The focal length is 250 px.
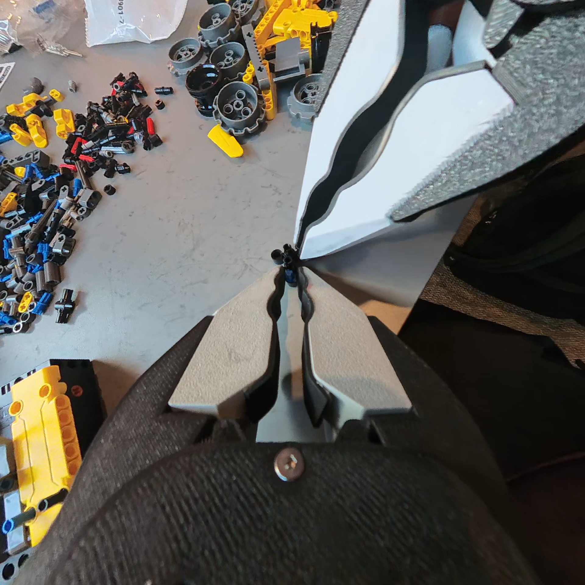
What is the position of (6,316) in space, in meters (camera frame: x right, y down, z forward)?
(-0.203, 0.017, 0.174)

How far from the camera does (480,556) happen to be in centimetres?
3.9

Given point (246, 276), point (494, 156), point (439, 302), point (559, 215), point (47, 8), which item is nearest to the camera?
point (494, 156)

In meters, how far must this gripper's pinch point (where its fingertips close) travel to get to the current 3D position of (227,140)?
0.116

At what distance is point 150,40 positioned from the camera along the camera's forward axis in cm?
23.8

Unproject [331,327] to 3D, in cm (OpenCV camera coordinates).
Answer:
(1.4, 1.3, 9.0)

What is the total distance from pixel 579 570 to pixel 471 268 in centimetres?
66.9

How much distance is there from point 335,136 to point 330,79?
2.2 cm

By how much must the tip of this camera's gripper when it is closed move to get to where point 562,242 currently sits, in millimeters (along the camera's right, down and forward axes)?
(488, -76, 291)

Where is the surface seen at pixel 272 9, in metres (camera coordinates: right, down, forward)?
(-0.017, -0.239, 0.207)

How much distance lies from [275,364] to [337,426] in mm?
26

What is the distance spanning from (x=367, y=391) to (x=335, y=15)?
0.897ft

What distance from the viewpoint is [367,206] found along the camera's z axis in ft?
0.312

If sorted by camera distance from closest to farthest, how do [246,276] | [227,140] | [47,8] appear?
[246,276]
[227,140]
[47,8]

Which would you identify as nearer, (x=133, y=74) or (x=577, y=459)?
(x=577, y=459)

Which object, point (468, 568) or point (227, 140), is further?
point (227, 140)

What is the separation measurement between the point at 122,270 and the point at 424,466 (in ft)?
0.662

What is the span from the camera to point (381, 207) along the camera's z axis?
0.091 m

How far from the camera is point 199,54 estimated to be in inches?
8.24

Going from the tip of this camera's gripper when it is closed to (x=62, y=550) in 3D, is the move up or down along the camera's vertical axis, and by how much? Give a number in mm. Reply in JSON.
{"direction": "down", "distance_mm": 59}

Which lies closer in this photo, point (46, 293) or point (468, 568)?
point (468, 568)

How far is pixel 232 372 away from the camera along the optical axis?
7.3cm

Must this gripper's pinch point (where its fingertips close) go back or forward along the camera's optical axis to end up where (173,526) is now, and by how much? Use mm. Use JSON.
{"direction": "back", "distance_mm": 110}

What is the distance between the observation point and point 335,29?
0.094 m

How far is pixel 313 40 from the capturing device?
17.4cm

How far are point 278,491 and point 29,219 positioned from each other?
10.90 inches

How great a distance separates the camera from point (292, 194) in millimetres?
172
